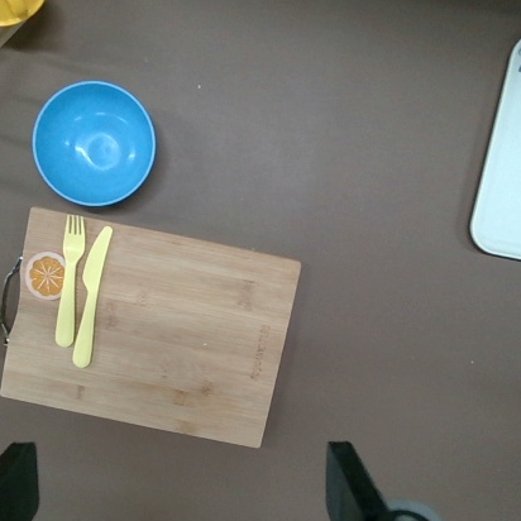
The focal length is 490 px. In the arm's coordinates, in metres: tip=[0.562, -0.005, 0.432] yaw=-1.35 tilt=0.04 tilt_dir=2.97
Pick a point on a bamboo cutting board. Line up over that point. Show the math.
Bamboo cutting board: pixel (149, 326)
Where the gripper would land: (211, 275)
Offset right in the image ≈ -0.075 m
Offset up in the image ≈ -0.061 m
Image right, in the arm's axes = (cos(yaw), sin(yaw)) = (cos(-1.35), sin(-1.35)) = (0.219, -0.976)
Image up, in the arm's axes = (-sin(yaw), cos(yaw)) = (0.976, 0.219)
Move = offset right × image right + offset up × image up = -0.075 × (0.219, -0.976) + (-0.061) × (0.976, 0.219) = (-0.076, 0.060) m
Target = tip + move = (0.562, -0.005) + (-0.076, 0.060) = (0.486, 0.055) m
Length of the move = √((-0.076)² + 0.060²) = 0.097 m
Lined up before moving (within 0.02 m)? 0.097 ≥ 0.02, so no
